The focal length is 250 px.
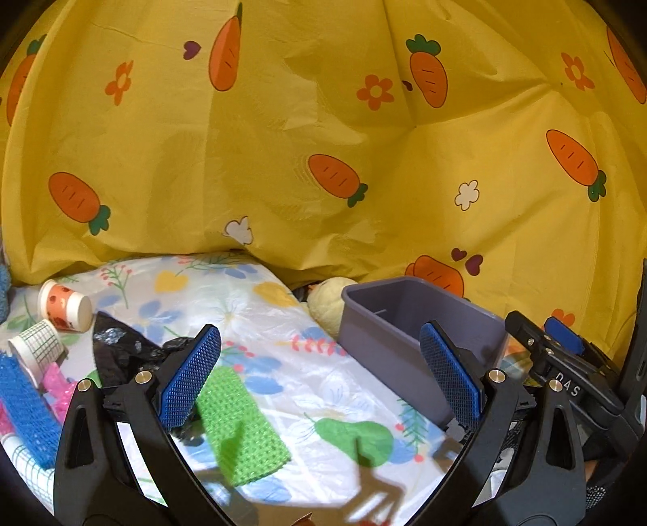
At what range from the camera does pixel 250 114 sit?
372mm

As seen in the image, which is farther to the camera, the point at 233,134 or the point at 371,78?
the point at 371,78

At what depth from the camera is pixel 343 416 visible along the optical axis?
22.6 cm

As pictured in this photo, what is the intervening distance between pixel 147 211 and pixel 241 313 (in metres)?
0.242

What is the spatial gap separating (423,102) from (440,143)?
10.8 cm

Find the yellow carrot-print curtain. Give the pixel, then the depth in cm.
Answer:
(323,142), 48.6 cm

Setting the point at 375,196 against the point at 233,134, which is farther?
the point at 375,196

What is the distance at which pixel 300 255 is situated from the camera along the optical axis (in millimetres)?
564

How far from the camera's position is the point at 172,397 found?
63 millimetres

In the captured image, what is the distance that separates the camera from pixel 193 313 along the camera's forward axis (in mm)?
318

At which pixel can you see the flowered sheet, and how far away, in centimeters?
[323, 384], 26.4 centimeters

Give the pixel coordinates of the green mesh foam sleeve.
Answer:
(238, 425)

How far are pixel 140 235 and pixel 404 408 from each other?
19.68 inches

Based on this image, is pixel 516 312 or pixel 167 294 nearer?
pixel 516 312

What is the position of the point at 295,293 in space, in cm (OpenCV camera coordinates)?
(-6.2, 9.1, 62.1)

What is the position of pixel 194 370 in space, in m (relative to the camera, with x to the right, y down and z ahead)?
(-0.050, 0.045, 0.082)

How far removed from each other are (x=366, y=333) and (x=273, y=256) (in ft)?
0.918

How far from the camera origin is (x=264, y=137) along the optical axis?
423 mm

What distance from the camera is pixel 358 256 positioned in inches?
25.64

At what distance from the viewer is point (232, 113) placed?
31.2 cm
